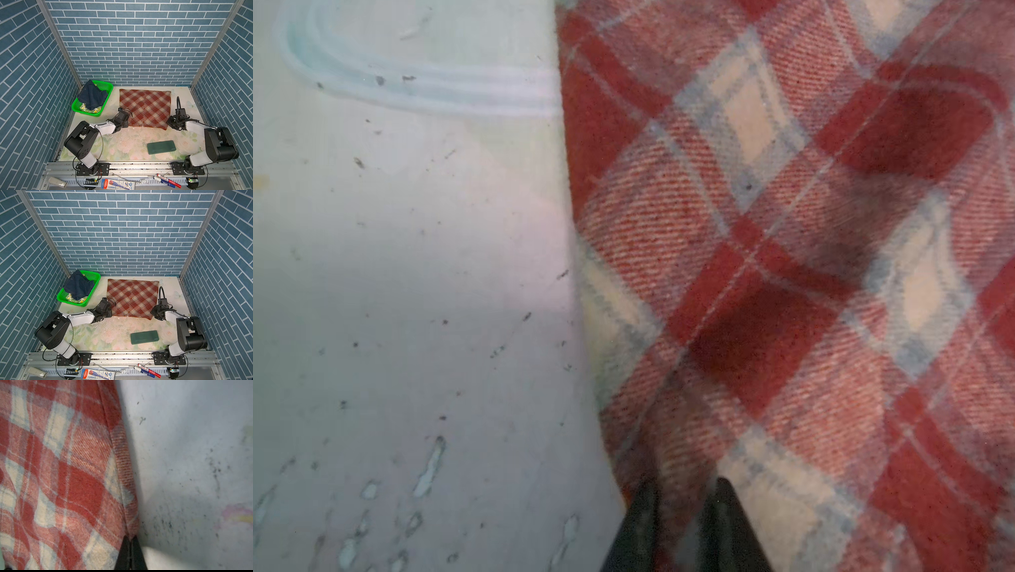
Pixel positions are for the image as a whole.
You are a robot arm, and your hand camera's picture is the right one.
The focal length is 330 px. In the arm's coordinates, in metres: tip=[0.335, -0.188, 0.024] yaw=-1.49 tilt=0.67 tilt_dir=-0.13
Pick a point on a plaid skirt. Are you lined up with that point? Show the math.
Plaid skirt: at (864, 283)
Spot straight below the gripper: (678, 494)
Gap right in the image ≈ 0.055 m
Gap up in the image ≈ 0.055 m
Image right, in the arm's axes = (cos(yaw), sin(yaw)) = (cos(-1.49), sin(-1.49)) = (0.081, -0.997)
Image up, in the arm's axes = (-sin(yaw), cos(yaw)) = (0.997, 0.081)
Move = gap right × image right + gap up × image up = 0.055 × (0.081, -0.997) + 0.055 × (0.997, 0.081) = (0.059, -0.050) m
Target = tip + move = (0.335, -0.188) + (0.059, -0.050) = (0.394, -0.238) m
Distance to move = √(0.059² + (-0.050)²) = 0.077 m
Lined up (within 0.02 m)? 0.077 ≥ 0.02, so no
